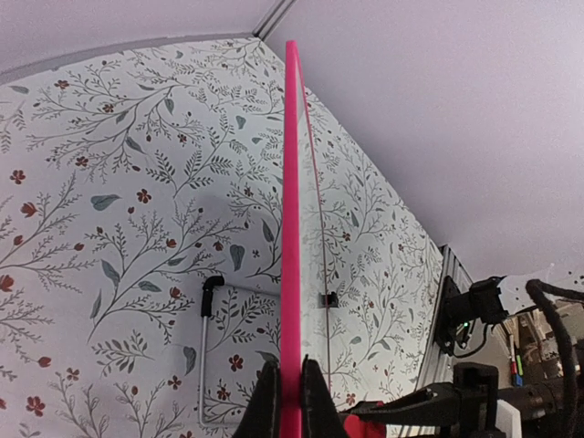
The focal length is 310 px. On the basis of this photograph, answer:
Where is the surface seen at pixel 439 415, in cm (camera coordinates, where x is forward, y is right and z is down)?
(16.0, 9.9, 13.3)

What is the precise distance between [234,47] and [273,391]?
0.644m

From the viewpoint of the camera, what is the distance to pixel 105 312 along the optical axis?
0.235m

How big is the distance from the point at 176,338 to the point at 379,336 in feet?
0.988

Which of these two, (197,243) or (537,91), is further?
(537,91)

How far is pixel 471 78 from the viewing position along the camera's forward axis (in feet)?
1.761

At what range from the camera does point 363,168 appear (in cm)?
64.5

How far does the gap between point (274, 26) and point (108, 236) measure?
65.7 centimetres

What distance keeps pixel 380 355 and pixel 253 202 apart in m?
0.288

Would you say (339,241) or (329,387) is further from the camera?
(339,241)

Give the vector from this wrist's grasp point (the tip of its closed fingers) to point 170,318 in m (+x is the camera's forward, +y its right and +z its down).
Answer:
(0.178, -0.114, 0.047)

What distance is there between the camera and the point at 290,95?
0.152 meters

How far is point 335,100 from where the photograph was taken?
0.717 metres

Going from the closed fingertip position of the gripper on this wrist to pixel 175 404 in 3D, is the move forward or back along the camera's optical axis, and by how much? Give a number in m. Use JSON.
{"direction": "forward", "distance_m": 0.138}

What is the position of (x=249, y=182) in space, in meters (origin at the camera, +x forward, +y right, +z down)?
(0.420, -0.054, -0.043)

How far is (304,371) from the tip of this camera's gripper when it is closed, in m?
0.013

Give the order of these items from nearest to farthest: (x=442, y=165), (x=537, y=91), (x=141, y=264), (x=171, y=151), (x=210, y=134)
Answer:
(x=141, y=264), (x=171, y=151), (x=210, y=134), (x=537, y=91), (x=442, y=165)

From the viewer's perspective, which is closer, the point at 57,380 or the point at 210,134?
the point at 57,380

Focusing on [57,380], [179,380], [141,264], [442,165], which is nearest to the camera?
[57,380]

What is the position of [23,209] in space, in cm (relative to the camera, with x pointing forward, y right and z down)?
(22.0, -25.2, -0.5)

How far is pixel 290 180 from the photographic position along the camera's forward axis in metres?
0.124

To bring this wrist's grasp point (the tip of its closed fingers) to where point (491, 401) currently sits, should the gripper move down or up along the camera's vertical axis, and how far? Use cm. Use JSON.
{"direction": "down", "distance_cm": 7.2}

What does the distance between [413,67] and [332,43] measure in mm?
196

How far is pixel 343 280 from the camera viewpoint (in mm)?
442

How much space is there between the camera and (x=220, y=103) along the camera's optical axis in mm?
462

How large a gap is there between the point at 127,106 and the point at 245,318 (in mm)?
301

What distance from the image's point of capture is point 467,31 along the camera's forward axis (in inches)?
19.29
